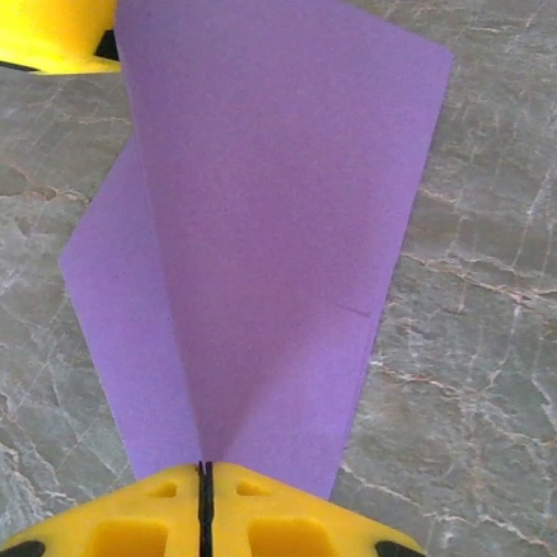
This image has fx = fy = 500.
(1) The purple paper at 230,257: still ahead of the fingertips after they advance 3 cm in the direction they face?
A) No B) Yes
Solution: B
